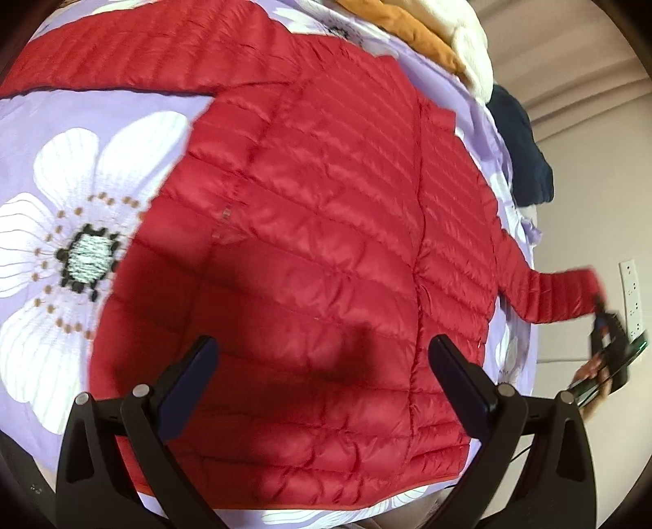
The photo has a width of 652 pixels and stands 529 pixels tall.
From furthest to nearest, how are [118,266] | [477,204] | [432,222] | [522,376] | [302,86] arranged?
1. [522,376]
2. [477,204]
3. [432,222]
4. [302,86]
5. [118,266]

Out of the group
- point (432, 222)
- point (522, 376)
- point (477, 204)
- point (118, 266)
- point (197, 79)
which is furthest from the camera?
point (522, 376)

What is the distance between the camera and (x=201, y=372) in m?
0.085

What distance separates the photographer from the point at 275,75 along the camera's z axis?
0.185 meters

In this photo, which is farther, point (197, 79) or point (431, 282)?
point (431, 282)

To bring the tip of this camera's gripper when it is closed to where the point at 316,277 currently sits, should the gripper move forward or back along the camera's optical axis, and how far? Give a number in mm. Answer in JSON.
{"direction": "forward", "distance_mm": 26}

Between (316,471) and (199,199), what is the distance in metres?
0.186

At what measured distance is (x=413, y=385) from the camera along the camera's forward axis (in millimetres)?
171

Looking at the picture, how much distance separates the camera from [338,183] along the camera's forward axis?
0.598ft

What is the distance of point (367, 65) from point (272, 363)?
1.191 feet

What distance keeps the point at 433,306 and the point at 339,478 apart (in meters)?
0.167

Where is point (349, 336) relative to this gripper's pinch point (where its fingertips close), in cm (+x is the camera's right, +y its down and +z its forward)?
(1.5, 1.0, 2.4)

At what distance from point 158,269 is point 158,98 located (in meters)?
0.152

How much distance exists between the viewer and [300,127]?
0.598 feet

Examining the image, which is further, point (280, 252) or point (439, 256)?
point (439, 256)

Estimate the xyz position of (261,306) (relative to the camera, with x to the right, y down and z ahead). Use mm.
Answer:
(-37, 23, 137)

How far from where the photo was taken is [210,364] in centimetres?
9.3

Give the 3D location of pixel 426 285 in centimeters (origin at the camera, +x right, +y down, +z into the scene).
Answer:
(9.1, 1.8, 21.8)

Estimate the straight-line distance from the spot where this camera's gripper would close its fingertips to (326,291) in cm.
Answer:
3.2

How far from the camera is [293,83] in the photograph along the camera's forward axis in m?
0.195

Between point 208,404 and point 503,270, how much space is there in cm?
41.9

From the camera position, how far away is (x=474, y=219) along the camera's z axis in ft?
1.006

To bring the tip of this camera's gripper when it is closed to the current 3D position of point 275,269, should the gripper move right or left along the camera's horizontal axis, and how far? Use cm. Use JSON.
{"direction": "left", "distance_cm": 3.0}

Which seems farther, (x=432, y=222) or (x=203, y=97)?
(x=432, y=222)

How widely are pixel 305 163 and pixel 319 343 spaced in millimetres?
126

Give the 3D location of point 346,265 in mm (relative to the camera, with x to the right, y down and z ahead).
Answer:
(14, 0, 168)

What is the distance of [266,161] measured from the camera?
15.8 cm
